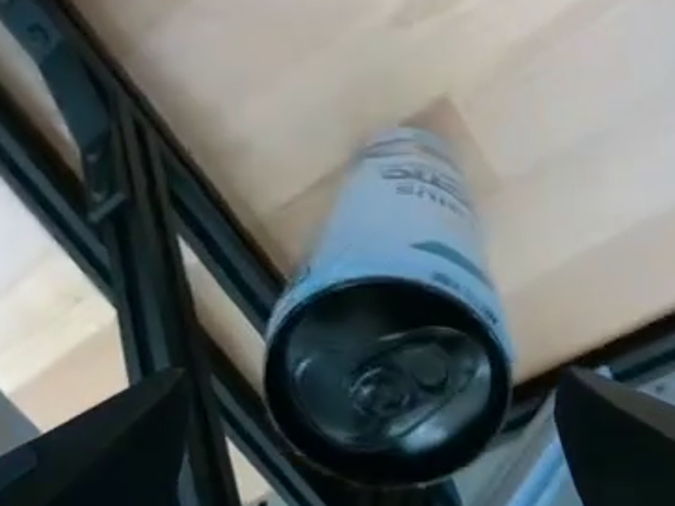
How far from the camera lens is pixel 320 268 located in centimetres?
13.8

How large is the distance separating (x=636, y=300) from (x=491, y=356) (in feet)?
0.638

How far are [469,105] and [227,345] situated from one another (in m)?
0.169

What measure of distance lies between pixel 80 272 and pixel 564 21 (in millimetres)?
260

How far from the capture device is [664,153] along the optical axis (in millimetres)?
262

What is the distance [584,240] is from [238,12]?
0.606 ft

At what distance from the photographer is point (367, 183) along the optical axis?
0.188 m

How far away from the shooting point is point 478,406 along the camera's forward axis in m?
0.137

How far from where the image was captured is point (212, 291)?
0.992 ft

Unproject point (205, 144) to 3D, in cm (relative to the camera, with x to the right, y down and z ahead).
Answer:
(-6.2, -5.1, 28.4)

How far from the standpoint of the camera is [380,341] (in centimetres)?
13.3

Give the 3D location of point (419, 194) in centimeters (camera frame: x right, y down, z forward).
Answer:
(2.3, -1.6, 17.3)

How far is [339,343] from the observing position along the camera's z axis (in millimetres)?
135

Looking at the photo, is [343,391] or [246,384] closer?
[343,391]

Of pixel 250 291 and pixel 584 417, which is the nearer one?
pixel 584 417

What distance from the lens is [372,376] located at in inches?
5.41
